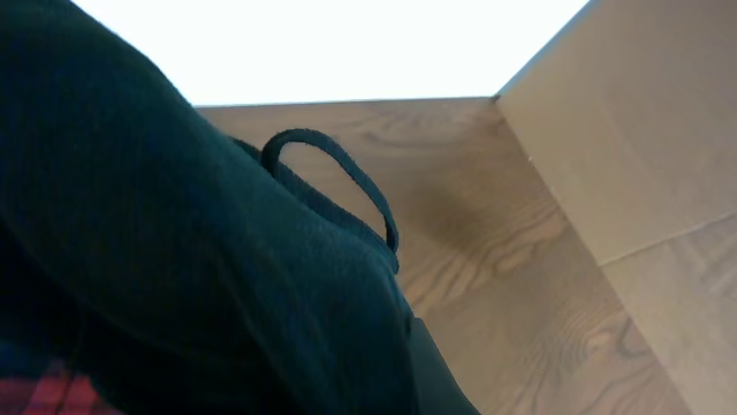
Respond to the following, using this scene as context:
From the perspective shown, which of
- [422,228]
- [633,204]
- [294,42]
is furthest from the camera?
[633,204]

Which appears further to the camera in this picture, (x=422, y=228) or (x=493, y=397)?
(x=422, y=228)

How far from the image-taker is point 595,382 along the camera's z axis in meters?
0.578

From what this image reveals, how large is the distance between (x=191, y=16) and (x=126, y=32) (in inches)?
2.48

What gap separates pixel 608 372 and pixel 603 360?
0.019 m

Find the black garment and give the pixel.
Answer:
[173, 265]

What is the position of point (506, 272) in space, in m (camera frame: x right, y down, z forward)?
(0.216, 0.104, 0.600)

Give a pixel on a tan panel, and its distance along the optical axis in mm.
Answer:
(628, 150), 655 mm

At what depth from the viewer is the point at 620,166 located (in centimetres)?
67.2

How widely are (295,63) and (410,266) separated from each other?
1.025 feet

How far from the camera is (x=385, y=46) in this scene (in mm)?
541

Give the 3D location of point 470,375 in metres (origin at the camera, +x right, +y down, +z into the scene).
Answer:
(0.127, 0.215, 0.478)

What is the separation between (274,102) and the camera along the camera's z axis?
539mm

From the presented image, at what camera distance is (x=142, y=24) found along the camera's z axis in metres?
0.359

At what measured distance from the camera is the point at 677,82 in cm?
58.1

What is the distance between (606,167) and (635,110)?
0.109 metres

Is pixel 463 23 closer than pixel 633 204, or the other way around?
pixel 463 23

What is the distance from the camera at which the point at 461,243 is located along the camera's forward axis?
58.3 centimetres

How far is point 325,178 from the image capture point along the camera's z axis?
517 millimetres
